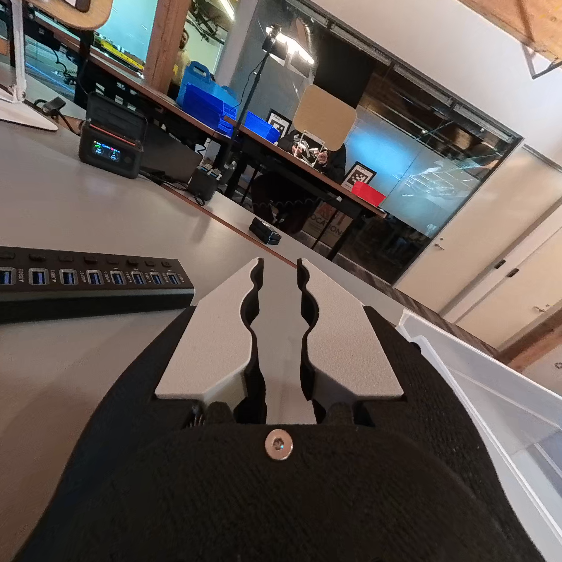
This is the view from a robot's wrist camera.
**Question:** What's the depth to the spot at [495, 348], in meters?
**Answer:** 4.057 m.

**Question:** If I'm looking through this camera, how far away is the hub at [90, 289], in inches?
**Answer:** 6.1 in.

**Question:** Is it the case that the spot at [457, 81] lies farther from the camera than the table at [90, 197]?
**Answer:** Yes.

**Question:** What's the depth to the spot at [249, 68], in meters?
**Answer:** 3.256 m.

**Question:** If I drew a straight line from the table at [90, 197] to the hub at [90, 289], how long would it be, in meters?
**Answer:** 0.199 m.

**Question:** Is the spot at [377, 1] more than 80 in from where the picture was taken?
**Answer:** Yes.

